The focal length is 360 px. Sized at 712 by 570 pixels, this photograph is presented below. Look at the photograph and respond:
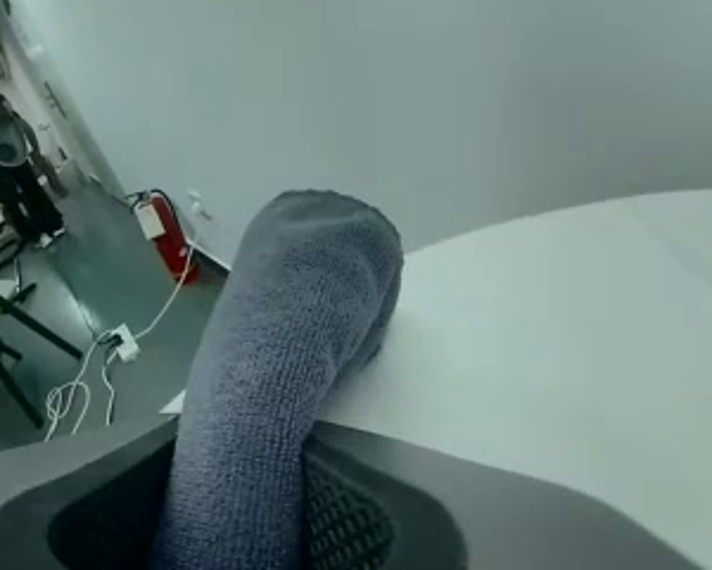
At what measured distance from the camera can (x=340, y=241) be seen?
0.115 metres

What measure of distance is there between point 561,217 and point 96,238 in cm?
250.5

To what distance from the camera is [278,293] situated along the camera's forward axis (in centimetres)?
9.9

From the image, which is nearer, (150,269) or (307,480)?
(307,480)

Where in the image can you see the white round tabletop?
(653, 336)

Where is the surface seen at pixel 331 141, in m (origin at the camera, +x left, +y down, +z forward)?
(0.030, -0.216, 0.526)

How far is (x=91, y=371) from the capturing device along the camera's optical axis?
3.880 ft

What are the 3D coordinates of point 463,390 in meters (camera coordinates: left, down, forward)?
(-0.049, 0.047, 0.166)

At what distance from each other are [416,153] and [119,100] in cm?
113.1

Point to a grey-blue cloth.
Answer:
[262, 426]

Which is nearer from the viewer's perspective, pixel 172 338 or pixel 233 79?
pixel 233 79

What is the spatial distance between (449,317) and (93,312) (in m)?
1.794

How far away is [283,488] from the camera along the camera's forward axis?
84 millimetres

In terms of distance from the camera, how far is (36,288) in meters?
1.671

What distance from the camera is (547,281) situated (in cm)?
19.9

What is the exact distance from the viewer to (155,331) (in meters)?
1.288

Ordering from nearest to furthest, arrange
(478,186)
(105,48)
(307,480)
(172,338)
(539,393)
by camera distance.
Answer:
(307,480) → (539,393) → (478,186) → (105,48) → (172,338)

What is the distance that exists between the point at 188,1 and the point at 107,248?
184.6 cm

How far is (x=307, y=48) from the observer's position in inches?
16.88
